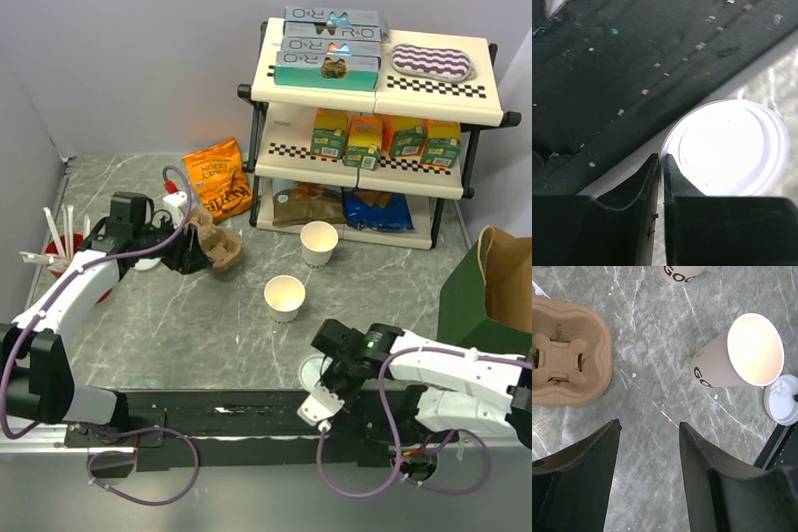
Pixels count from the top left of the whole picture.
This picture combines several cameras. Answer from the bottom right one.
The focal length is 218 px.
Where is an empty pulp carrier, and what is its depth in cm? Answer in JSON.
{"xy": [558, 360], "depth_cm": 24.9}
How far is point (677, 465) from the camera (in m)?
0.32
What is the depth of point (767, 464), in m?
0.39
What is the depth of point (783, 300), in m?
0.45
